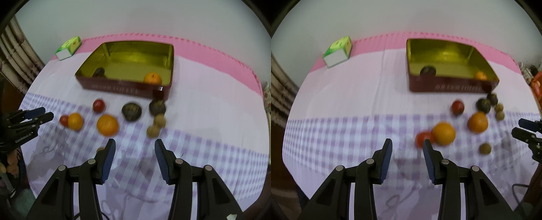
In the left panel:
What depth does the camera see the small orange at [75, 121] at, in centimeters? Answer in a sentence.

Along the camera's viewing axis, the small orange at [75, 121] is 18.9 centimeters out.

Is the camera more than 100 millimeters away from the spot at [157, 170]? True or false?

true

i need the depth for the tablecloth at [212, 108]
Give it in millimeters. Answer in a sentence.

Measured from the camera, the tablecloth at [212, 108] is 195 millimeters away.

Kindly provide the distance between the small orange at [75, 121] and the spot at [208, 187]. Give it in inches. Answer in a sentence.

The vector from the small orange at [75, 121] to the spot at [208, 187] has a length of 8.9 inches.

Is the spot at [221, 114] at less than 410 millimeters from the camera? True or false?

true

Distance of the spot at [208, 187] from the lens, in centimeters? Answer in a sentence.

Seen from the camera, the spot at [208, 187] lies at a depth of 4.3 centimeters.

